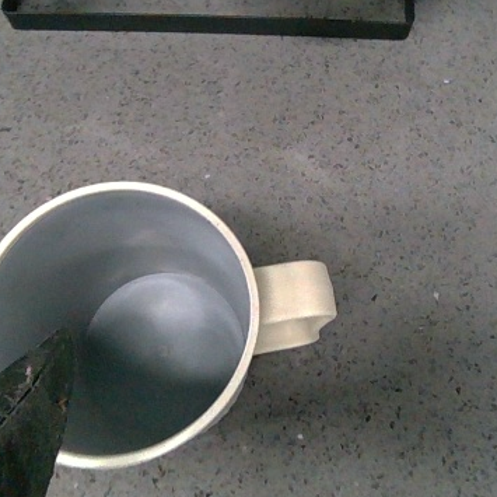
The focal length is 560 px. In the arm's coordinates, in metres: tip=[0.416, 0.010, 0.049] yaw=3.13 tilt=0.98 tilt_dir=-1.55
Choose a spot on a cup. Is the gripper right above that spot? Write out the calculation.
Cup: at (126, 265)
Spot straight below the gripper: (279, 424)
Gap right in the picture ~ -0.064 m
Gap up in the picture ~ 0.061 m
Picture right, in the arm's axes = (cos(yaw), sin(yaw)) = (cos(3.13), sin(3.13)) = (-1.000, 0.012)
Picture up, in the arm's axes = (-sin(yaw), cos(yaw)) = (-0.012, -1.000)
Move = gap right * picture right + gap up * picture up = -0.064 * (-1.000, 0.012) + 0.061 * (-0.012, -1.000) = (0.063, -0.062) m
Target = tip + move = (0.416, 0.010) + (0.063, -0.062) = (0.479, -0.052) m
Distance to move = sqrt(0.063**2 + (-0.062)**2) = 0.088 m
Lined up (within 0.02 m)? 0.088 >= 0.02, so no
